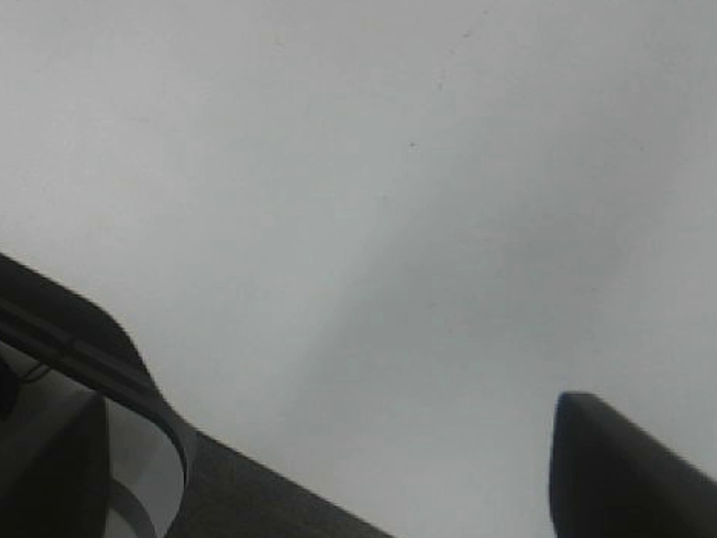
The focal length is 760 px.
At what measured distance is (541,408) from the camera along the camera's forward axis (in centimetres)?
31.2

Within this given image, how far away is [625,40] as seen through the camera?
0.309 meters

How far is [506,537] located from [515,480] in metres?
0.023

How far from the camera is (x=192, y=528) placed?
1038 millimetres

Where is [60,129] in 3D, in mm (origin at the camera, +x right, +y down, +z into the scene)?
(-113, -53, 287)

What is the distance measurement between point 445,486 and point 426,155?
132 millimetres

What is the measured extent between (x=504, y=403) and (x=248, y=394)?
0.102 m

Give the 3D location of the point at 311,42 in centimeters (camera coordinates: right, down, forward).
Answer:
(-1.8, -8.8, 29.5)

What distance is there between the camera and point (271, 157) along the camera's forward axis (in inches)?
11.65

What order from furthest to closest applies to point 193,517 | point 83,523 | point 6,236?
1. point 193,517
2. point 6,236
3. point 83,523

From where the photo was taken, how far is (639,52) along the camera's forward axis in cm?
31.0

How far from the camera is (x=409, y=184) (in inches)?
11.89

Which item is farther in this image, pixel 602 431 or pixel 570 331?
pixel 570 331

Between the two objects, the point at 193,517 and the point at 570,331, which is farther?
the point at 193,517

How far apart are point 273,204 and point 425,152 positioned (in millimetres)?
63

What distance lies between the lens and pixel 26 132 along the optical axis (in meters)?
0.285

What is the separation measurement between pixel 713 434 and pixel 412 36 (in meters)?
0.201

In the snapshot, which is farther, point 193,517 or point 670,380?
point 193,517

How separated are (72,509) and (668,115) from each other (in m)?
0.282

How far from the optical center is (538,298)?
31.0cm

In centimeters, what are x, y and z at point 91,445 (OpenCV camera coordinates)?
(-3.7, 2.4, 10.6)

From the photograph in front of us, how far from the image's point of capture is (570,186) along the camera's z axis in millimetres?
309

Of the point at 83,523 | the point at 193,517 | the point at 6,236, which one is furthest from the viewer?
the point at 193,517
